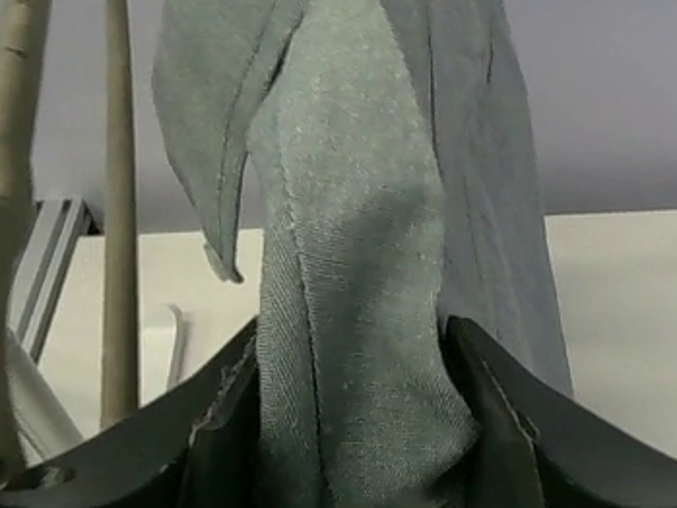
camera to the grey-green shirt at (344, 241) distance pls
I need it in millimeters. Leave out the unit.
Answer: 113
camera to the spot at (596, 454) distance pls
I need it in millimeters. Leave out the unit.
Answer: 79
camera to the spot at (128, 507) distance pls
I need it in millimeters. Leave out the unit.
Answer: 60
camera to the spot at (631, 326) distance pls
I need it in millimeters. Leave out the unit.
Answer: 623
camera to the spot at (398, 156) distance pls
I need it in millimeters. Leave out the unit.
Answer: 115
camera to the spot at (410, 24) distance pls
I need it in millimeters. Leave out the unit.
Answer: 134
